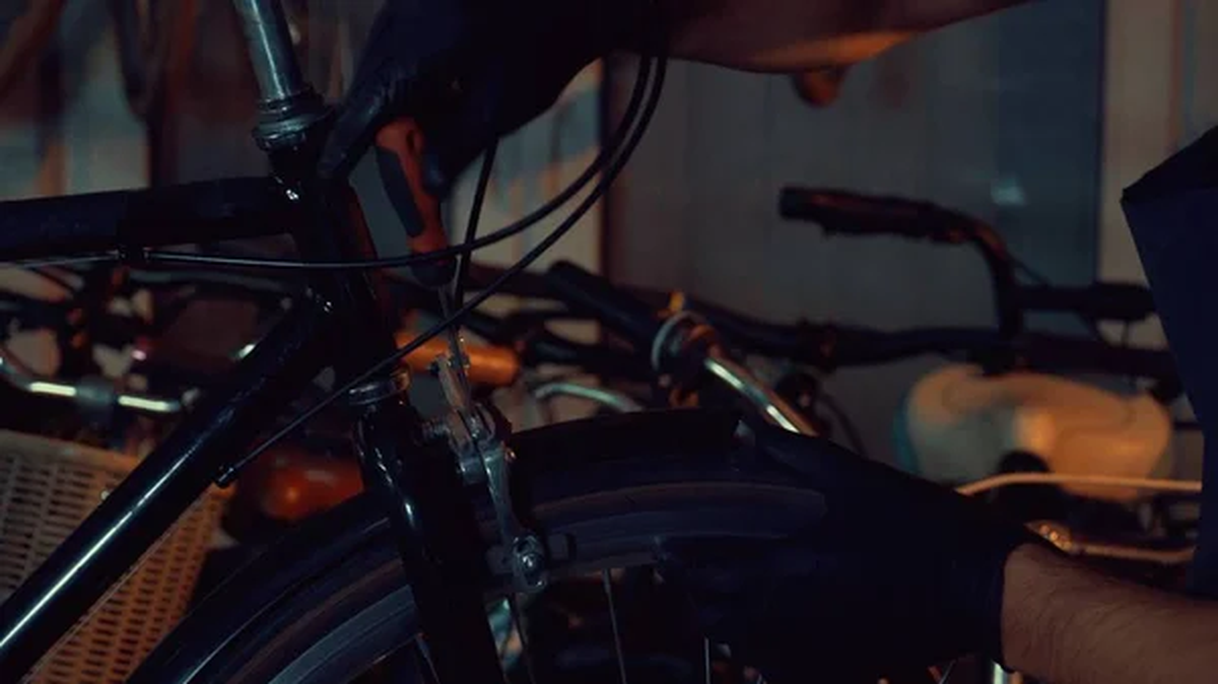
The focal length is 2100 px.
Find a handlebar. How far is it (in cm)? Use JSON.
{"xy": [882, 346], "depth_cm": 138.0}
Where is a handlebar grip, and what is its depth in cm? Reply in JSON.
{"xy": [873, 216], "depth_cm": 140.9}
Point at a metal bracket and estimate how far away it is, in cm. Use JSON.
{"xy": [488, 471], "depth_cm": 93.1}
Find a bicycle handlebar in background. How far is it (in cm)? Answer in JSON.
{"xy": [670, 346], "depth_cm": 125.8}
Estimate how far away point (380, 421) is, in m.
0.930
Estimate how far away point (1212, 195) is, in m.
0.960
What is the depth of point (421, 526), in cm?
91.6
